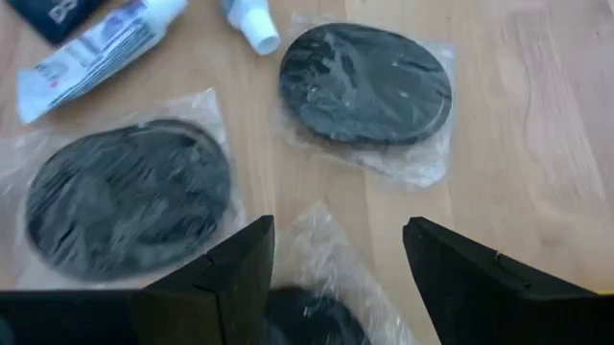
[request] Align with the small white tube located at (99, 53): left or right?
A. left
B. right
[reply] A
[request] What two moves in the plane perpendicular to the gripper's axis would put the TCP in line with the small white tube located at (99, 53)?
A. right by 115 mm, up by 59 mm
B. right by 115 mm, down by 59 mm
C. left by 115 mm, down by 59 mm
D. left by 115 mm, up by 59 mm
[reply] D
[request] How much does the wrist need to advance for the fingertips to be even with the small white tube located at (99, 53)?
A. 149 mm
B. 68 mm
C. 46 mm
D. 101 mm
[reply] B
